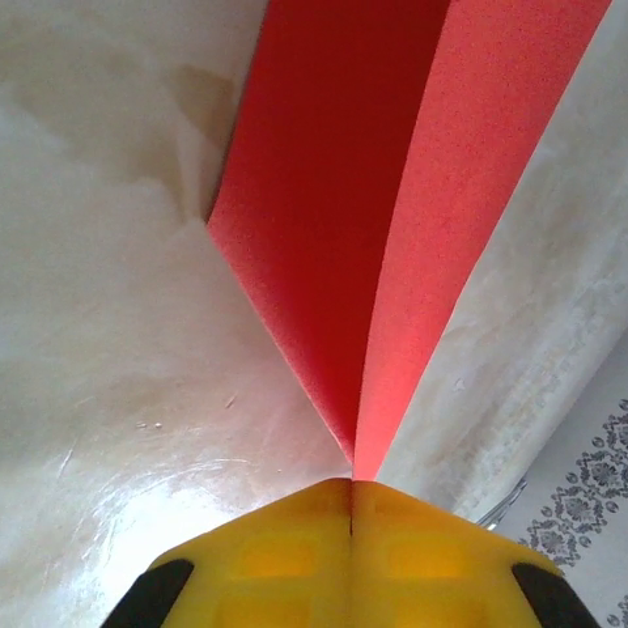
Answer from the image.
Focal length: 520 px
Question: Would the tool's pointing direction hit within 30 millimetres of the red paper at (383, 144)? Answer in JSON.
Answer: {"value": false}

